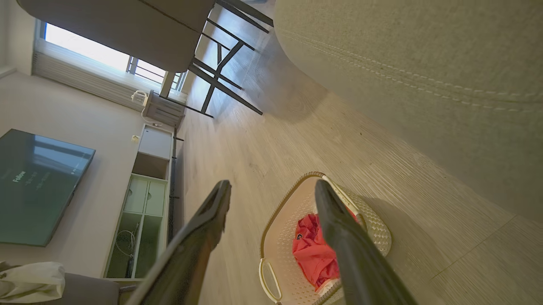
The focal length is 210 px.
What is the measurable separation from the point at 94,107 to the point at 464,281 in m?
3.930

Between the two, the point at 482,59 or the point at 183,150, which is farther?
the point at 183,150

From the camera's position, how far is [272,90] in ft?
3.608

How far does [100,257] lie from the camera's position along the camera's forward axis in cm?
156.0

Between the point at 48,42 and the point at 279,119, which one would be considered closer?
the point at 279,119

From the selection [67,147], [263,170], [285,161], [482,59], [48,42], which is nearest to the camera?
[482,59]

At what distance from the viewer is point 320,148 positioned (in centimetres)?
68.7

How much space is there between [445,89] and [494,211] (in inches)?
12.48

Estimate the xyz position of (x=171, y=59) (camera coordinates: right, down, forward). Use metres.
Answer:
(-0.414, -0.381, 0.865)

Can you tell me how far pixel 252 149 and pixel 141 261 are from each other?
4.207 feet

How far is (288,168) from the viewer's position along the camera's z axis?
79.8 cm

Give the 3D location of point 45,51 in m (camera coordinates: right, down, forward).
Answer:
(-3.078, -1.360, 2.685)

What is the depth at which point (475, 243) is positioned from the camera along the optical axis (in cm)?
32.4

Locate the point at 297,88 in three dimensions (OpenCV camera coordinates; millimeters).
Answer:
(119, -269, 907)

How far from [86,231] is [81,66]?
2492mm

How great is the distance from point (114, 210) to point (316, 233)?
2.103 m

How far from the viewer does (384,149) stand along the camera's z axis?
19.85 inches

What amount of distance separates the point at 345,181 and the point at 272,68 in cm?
83.8

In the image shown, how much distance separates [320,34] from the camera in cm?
28.0

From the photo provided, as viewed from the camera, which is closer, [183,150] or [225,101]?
[225,101]

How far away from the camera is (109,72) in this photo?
305.6cm

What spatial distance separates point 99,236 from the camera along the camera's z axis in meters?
1.670

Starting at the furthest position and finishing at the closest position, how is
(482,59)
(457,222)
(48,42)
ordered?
1. (48,42)
2. (457,222)
3. (482,59)
